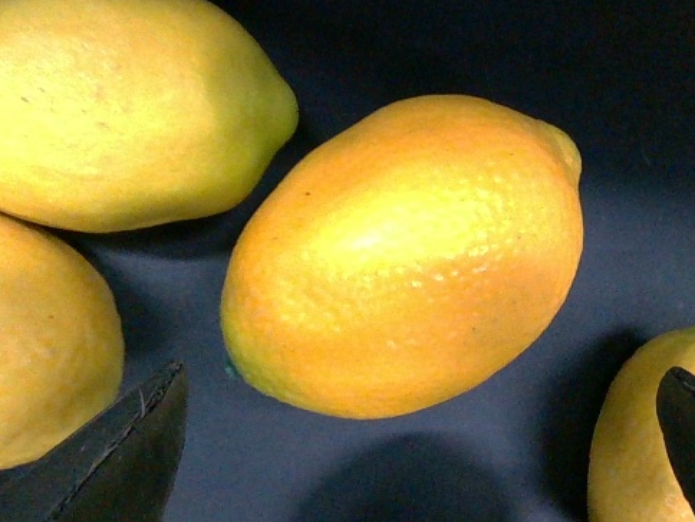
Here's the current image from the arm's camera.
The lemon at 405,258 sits 0.105 meters from the camera.
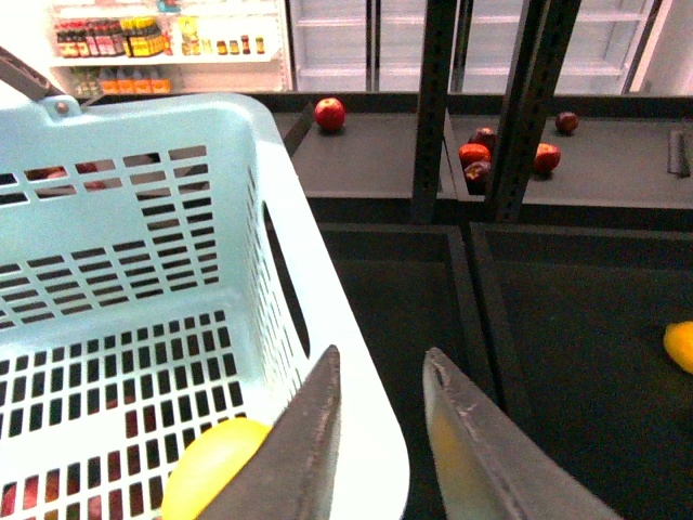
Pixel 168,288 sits 0.381 meters from the camera.
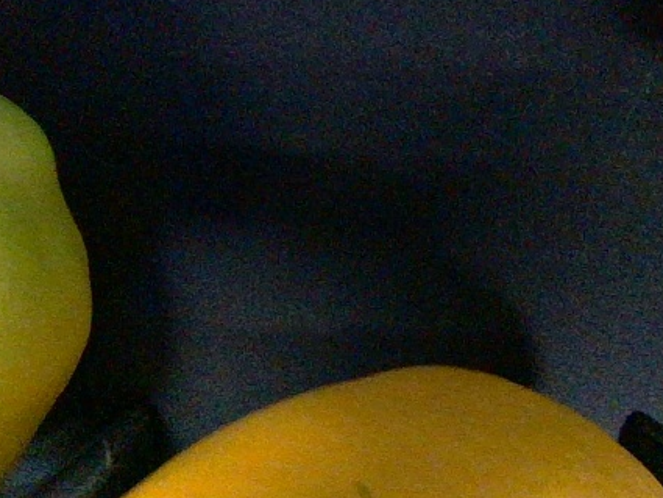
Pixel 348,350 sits 0.112 meters from the camera.
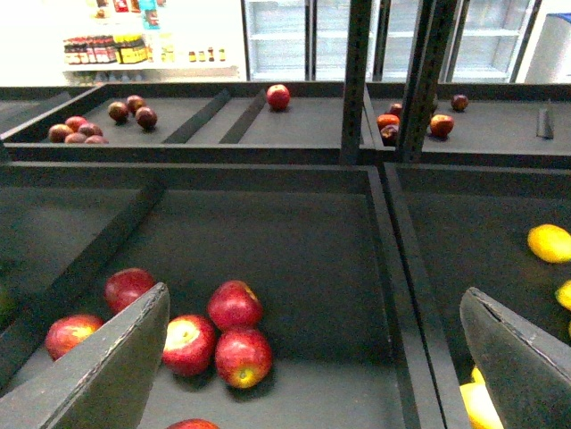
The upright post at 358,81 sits 0.822 meters from the camera.
